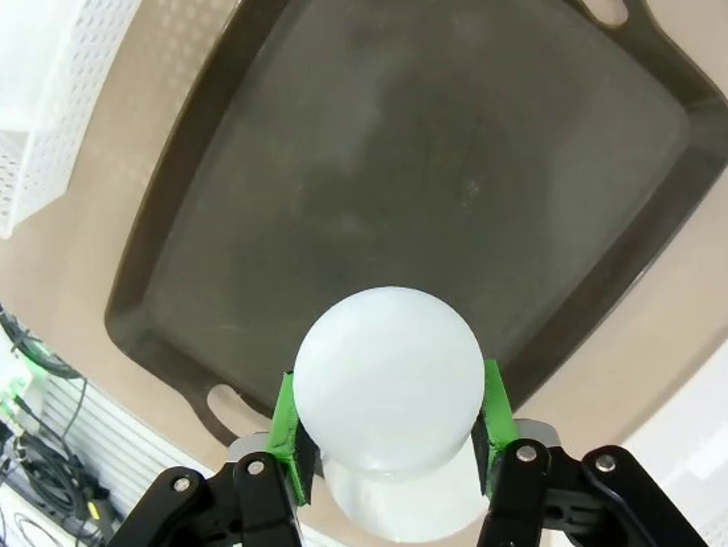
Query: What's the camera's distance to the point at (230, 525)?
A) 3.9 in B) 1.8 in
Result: A
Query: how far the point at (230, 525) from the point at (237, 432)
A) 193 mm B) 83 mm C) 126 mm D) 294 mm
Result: D
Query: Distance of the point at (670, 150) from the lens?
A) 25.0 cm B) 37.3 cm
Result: A
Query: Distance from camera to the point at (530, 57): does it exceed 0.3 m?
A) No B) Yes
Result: A
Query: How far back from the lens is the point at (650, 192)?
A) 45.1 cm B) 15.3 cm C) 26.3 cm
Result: C
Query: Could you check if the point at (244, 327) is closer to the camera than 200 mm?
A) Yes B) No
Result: B
